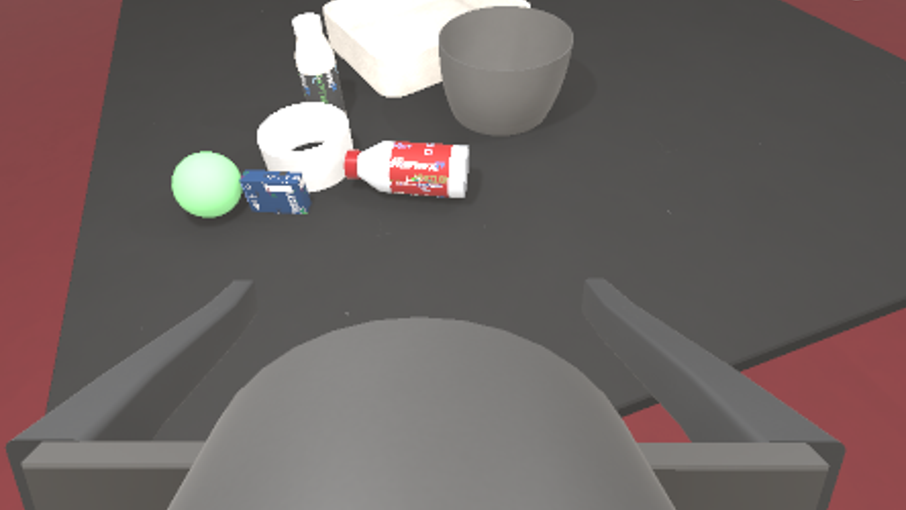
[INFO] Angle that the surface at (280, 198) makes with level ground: 90 degrees
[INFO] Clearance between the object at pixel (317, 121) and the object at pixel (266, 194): 0.016 metres
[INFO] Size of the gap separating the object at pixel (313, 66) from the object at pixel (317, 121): 0.009 metres
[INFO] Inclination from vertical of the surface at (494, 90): 4 degrees
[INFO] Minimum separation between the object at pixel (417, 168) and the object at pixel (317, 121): 0.008 metres
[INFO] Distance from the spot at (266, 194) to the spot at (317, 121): 0.122 metres
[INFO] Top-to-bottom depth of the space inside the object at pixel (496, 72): 0.091 metres
